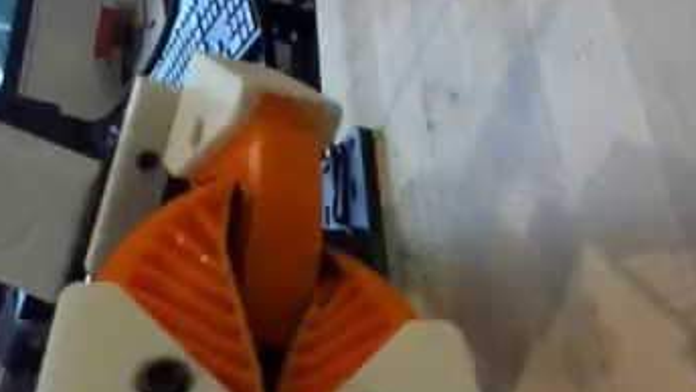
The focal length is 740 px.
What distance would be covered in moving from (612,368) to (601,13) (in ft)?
0.474

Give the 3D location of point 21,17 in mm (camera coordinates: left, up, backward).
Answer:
(1168, 644, -2530)

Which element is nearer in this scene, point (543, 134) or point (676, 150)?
point (676, 150)

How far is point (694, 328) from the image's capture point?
0.261 m

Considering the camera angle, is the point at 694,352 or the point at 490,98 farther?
the point at 490,98

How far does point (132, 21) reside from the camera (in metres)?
2.352

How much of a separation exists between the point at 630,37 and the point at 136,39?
2.144 m

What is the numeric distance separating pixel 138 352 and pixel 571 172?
0.227m

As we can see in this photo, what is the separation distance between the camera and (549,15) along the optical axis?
0.352m

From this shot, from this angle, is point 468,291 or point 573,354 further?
point 468,291

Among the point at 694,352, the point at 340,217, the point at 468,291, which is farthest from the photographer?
the point at 340,217

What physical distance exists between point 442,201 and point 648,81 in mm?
138

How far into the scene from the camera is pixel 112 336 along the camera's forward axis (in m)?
0.149

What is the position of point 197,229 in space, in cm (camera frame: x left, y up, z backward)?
(3.6, -0.8, -17.5)

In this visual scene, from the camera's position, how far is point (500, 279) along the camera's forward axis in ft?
1.162

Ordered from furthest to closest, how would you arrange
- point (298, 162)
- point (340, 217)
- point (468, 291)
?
point (340, 217) > point (468, 291) > point (298, 162)

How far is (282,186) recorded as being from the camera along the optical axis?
0.184 meters

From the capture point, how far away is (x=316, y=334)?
169 millimetres

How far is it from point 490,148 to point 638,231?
0.102 meters

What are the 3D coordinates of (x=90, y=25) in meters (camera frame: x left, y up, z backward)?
(0.925, 0.616, -2.566)

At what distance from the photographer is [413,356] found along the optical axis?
16.2 cm

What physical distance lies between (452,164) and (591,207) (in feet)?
0.348

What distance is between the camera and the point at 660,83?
0.950 ft
